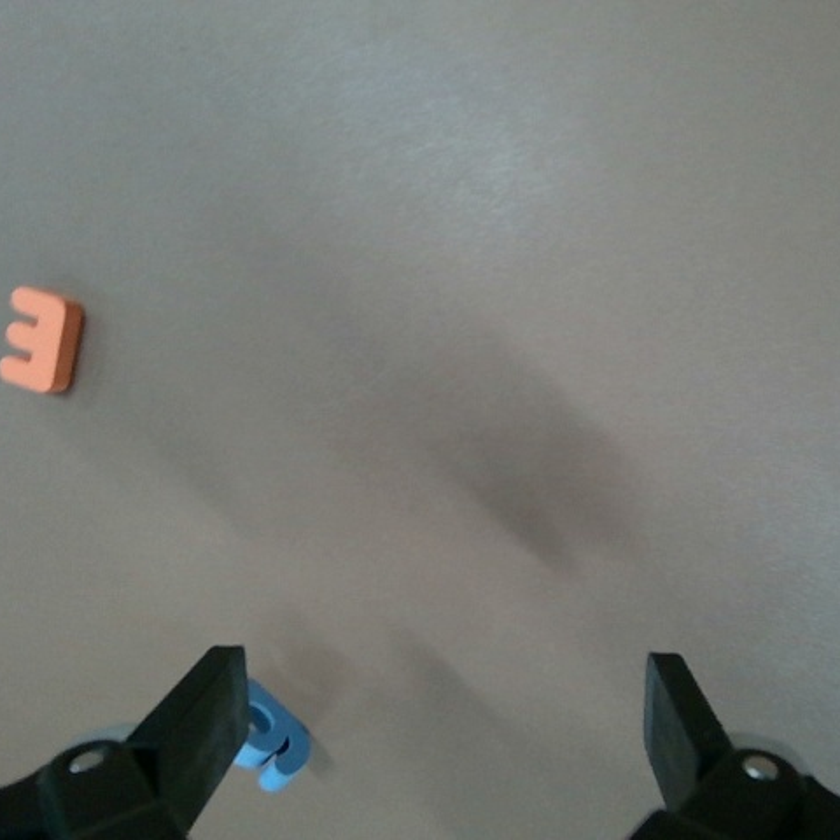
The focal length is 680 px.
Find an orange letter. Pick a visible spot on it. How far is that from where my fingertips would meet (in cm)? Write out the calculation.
Where the fingertips would meet: pixel (447, 683), depth ≈ 16.4 cm
Orange letter: pixel (51, 340), depth ≈ 21.8 cm
Ahead = object depth − fingertip depth = 21.8 − 16.4 = 5.4 cm
Right of the fingertips ≈ -13.2 cm
Down from the fingertips ≈ -9.0 cm
Straight-line distance = √(ahead² + right² + down²) = √(5.4² + (-13.2)² + (-9.0)²) = 16.9 cm
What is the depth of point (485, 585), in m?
0.212
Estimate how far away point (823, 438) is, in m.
0.192
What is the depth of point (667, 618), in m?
0.205
